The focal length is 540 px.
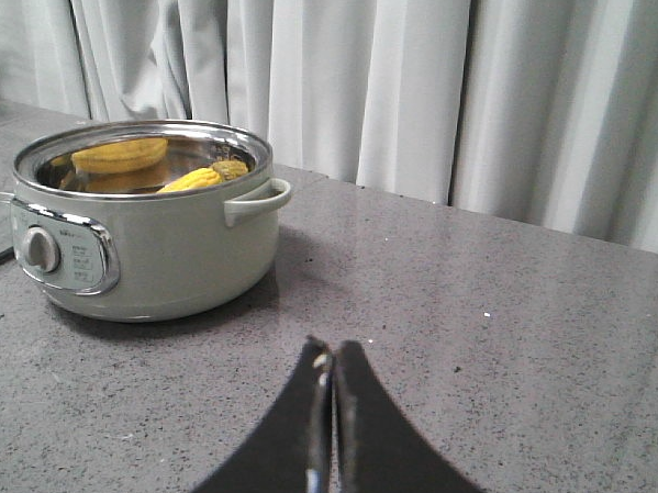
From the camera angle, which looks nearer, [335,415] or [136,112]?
[335,415]

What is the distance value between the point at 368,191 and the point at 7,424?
560 millimetres

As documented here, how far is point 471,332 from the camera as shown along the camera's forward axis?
511 mm

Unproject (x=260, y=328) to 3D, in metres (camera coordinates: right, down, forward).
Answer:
(-0.063, 0.077, 0.504)

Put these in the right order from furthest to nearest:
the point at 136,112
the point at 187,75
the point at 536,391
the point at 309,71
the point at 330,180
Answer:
1. the point at 136,112
2. the point at 187,75
3. the point at 330,180
4. the point at 309,71
5. the point at 536,391

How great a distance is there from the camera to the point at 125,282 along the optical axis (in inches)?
17.82

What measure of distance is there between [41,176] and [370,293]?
336mm

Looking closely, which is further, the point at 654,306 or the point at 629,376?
the point at 654,306

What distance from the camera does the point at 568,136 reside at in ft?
2.257

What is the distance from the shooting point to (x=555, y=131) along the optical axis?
70.6 centimetres

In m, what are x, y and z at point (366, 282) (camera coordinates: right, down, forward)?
(0.041, 0.039, 0.584)

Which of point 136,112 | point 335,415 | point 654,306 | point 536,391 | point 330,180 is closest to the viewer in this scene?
point 335,415

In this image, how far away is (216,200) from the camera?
0.455 m

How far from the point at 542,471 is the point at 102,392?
0.327 m

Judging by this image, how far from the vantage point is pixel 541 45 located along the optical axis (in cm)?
66.8

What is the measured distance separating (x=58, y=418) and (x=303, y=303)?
0.767 ft

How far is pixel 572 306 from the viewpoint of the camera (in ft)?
1.828

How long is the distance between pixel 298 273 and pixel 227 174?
0.455ft

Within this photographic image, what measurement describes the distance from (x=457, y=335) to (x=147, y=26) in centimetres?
82.0

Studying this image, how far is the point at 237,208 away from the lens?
45.9 cm

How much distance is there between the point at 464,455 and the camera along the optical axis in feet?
1.256

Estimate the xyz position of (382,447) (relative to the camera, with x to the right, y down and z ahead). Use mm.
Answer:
(7, 28, 76)
